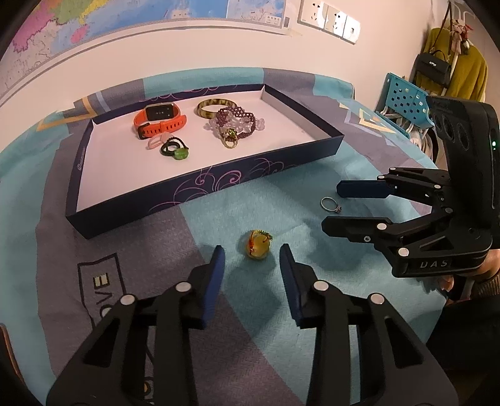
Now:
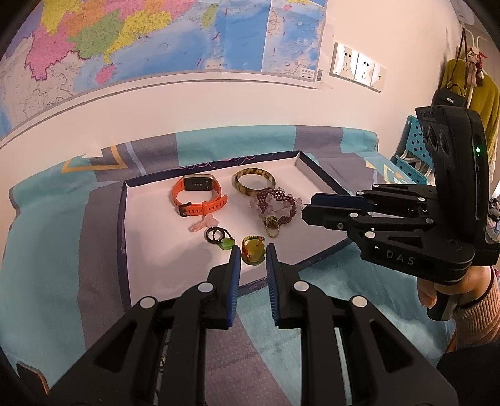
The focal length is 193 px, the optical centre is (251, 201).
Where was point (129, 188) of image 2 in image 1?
[95, 125]
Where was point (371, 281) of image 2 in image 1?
[348, 196]
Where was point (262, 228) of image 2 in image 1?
[220, 141]
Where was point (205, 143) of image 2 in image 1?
[171, 84]
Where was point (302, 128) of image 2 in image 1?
[270, 71]
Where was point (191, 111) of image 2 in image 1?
[158, 57]
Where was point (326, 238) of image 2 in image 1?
hidden
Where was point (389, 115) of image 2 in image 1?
[366, 69]
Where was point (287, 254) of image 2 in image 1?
hidden
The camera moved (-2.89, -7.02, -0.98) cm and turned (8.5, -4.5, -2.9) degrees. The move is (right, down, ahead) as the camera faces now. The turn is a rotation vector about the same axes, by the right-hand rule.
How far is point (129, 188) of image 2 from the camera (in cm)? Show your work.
Same point in image 1: (95, 125)
Lens distortion: too large to triangulate
Estimated depth ≈ 23.1 cm
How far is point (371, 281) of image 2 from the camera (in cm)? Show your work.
Same point in image 1: (348, 196)
Lens distortion: too large to triangulate
Estimated depth ≈ 18.6 cm
